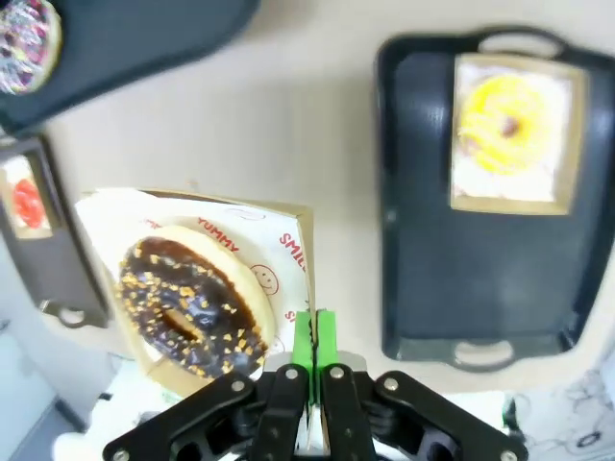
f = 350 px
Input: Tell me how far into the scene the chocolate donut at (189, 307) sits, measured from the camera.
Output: ~141 mm
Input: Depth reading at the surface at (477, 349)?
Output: ~422 mm
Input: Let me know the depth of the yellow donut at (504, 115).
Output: ~257 mm
